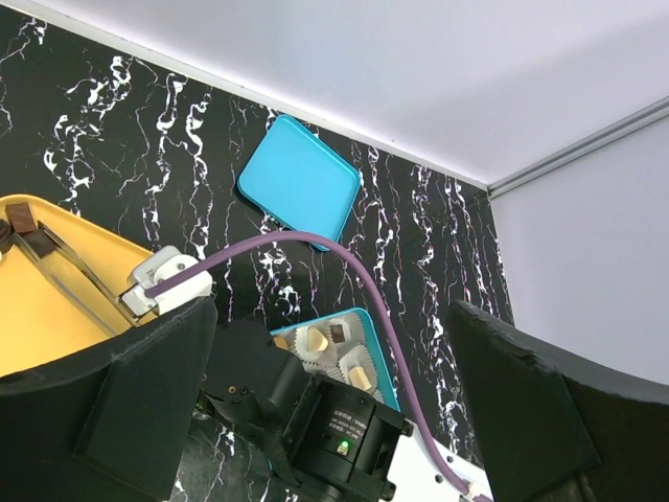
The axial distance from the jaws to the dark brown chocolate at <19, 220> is 21 cm.
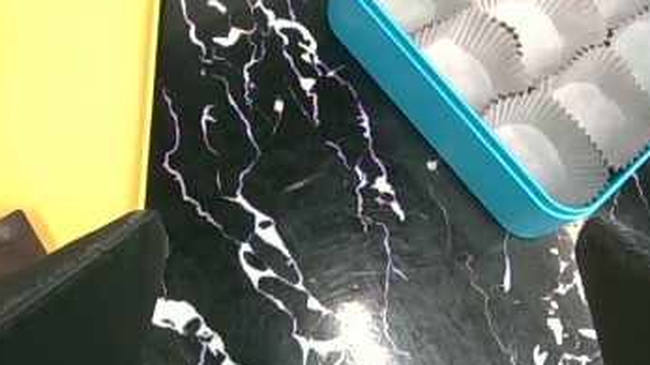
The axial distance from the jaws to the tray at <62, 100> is 18 cm.
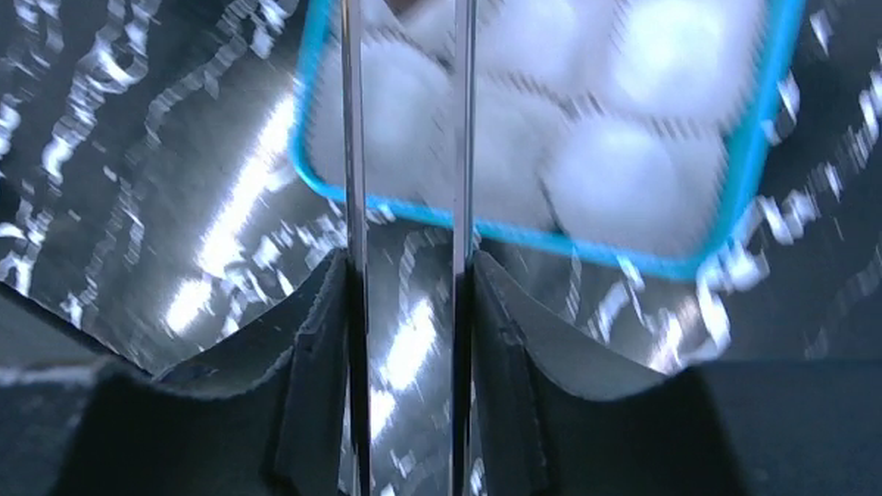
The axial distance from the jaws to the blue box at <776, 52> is 11 cm.
